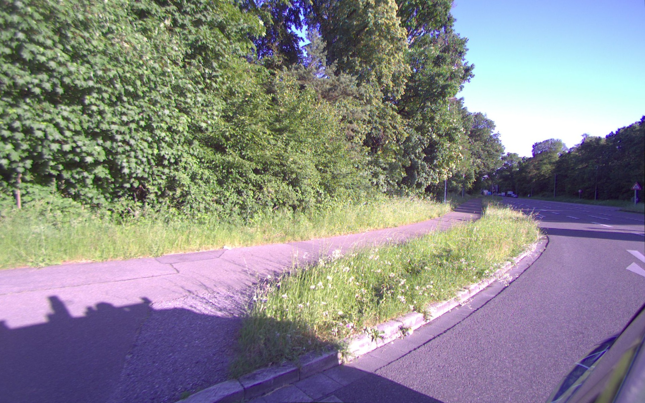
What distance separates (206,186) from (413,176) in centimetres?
1510

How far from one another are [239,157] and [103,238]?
4.52m

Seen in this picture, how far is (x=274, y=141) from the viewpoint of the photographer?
1009 centimetres

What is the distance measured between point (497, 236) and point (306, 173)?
5732mm

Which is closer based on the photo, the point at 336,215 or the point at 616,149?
the point at 336,215

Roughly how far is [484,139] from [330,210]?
75.2m

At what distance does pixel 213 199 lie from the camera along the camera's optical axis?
1016 centimetres

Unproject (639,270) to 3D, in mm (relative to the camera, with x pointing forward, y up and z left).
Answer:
(6928, -1451, -6684)

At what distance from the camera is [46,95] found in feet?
21.6

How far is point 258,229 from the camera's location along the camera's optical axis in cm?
851

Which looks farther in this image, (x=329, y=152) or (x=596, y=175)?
(x=596, y=175)

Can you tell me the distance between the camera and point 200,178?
8.95 m

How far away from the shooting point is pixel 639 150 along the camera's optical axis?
64.9 metres

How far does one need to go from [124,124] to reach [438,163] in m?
19.9

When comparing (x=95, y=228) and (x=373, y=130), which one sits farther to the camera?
(x=373, y=130)

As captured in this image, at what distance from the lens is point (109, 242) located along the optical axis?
6.33m

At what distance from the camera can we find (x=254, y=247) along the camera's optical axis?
25.3ft

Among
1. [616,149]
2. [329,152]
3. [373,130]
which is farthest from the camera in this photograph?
[616,149]

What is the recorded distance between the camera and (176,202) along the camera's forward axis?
9201 mm

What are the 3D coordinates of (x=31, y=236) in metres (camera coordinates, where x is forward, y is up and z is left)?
(6.02, -0.68, 5.18)

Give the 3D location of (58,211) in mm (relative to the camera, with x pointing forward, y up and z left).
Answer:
(7512, -302, 5853)

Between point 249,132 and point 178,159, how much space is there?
2190 millimetres

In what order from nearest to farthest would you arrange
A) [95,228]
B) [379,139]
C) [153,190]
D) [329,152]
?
1. [95,228]
2. [153,190]
3. [329,152]
4. [379,139]
